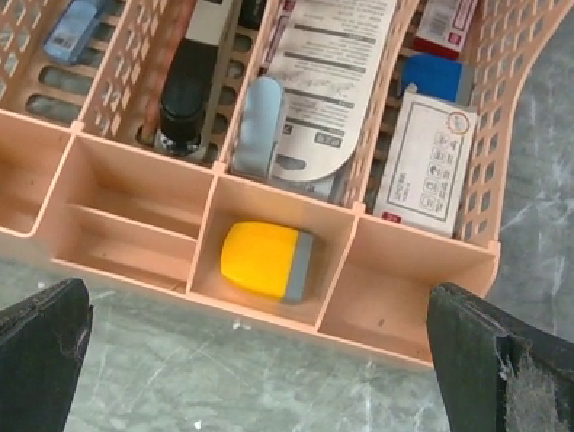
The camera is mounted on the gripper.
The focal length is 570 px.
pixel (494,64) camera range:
40.4cm.
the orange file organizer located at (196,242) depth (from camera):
32.7cm.
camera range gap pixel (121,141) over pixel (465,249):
6.7cm.
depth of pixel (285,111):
38.7cm.
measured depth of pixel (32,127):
31.3cm.
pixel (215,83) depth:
37.8cm.
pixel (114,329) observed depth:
36.1cm.
